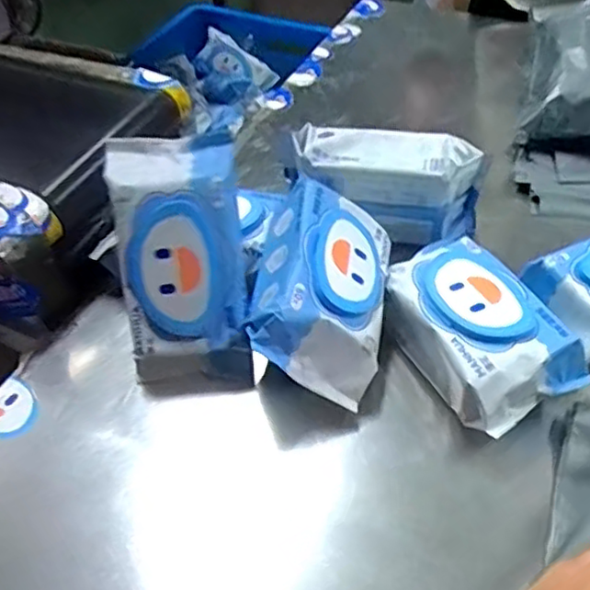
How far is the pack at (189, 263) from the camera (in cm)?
55.7
